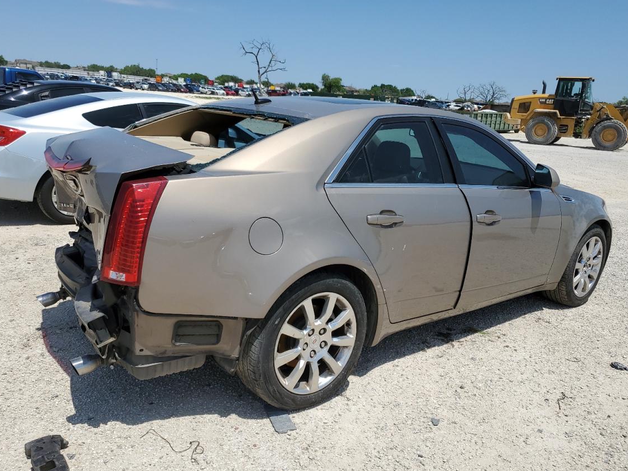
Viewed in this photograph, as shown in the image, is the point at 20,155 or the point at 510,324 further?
the point at 20,155

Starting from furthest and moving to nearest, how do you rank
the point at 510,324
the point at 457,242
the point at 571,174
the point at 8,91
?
the point at 571,174, the point at 8,91, the point at 510,324, the point at 457,242

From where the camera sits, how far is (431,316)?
11.7ft

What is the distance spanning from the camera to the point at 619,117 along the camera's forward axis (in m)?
23.7

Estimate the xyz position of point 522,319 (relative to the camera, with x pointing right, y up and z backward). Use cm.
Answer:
(177, -71, -460)

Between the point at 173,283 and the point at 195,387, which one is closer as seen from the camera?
the point at 173,283

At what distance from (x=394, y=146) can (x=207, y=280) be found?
1.50 meters

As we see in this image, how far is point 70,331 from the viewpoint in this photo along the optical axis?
3714 millimetres

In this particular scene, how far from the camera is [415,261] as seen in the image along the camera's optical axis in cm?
327

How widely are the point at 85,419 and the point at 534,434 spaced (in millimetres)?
2405

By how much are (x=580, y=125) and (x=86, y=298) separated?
2649 cm

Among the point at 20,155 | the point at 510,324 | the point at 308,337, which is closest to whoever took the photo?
the point at 308,337

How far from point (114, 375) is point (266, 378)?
1.06 metres

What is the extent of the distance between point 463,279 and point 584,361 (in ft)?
3.77

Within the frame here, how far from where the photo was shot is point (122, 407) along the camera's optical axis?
292 cm

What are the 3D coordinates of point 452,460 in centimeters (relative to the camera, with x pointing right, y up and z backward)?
(69, -113, -271)

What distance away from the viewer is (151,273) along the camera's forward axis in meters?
2.43

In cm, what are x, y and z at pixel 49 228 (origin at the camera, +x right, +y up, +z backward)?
(-297, 8, -611)

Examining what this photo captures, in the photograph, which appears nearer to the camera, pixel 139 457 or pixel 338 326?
pixel 139 457

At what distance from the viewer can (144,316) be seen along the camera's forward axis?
97.5 inches

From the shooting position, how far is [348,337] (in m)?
3.06

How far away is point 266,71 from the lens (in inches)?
2083

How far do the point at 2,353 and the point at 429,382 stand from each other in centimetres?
269
